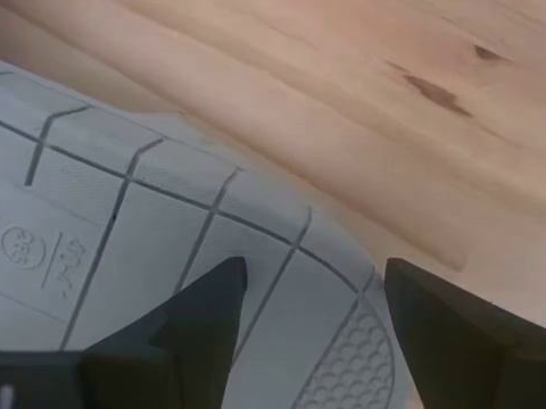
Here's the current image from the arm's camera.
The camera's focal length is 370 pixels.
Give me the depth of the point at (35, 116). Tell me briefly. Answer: 3.9 inches, roughly.
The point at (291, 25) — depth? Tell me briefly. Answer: Looks like 5.3 inches.
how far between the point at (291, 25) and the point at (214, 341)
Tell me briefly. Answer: Approximately 4.4 inches.
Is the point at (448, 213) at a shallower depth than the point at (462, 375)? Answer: Nope
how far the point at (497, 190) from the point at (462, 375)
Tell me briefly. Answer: 3.1 inches or so.
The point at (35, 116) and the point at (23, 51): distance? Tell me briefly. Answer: Around 3.9 inches, point to point.
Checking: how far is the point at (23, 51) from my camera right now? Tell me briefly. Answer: The depth is 6.6 inches.
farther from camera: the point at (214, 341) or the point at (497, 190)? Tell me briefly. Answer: The point at (497, 190) lies farther out.
